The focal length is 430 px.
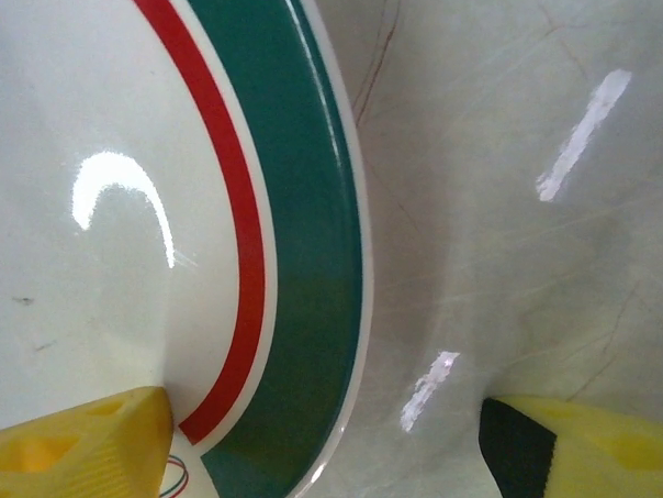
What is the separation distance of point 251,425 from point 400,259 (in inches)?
1.85

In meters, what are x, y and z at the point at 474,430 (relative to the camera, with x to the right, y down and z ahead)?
(0.029, 0.037, 0.088)

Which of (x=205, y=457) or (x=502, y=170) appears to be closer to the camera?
(x=502, y=170)

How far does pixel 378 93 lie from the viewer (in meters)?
0.065

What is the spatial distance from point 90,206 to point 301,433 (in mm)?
59

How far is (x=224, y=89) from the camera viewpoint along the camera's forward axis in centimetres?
6.2

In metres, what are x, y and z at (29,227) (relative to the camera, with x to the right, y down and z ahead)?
(-0.058, -0.004, 0.081)

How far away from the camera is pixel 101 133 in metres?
0.071

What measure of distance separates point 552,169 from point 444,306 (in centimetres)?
2.9

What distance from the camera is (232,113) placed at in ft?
0.206

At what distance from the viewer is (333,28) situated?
2.43 inches

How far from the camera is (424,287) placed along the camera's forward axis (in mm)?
77

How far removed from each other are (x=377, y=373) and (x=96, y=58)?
0.242 feet

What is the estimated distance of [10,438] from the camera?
68 millimetres

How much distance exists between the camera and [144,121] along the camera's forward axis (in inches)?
2.70

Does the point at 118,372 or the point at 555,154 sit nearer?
the point at 555,154

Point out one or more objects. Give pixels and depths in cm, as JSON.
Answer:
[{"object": "plate", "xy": [296, 254], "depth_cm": 6.9}]
